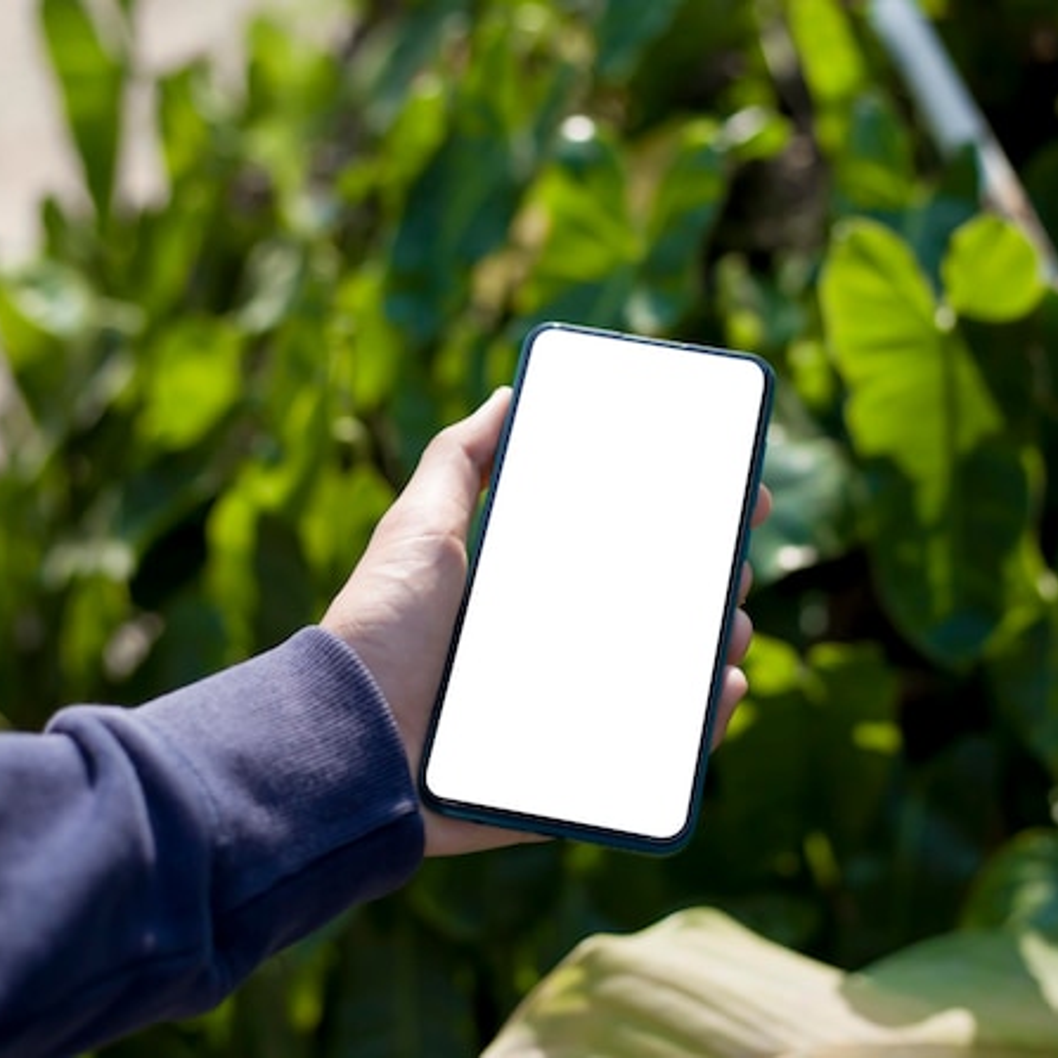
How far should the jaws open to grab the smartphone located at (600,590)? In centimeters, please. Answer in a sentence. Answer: From the image, the width of the smartphone located at (600,590) is estimated at 8.2 cm.
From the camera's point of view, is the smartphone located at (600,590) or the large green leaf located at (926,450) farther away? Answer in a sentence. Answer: Between the smartphone located at (600,590) and the large green leaf located at (926,450), the one that lies farther from the camera is the large green leaf.
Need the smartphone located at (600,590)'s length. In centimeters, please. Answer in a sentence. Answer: Tip to tip, the smartphone located at (600,590) measures about 15.6 cm.
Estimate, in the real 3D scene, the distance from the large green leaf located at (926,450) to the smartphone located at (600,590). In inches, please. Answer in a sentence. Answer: The large green leaf located at (926,450) and the smartphone located at (600,590) sit about 10.8 in from each other.
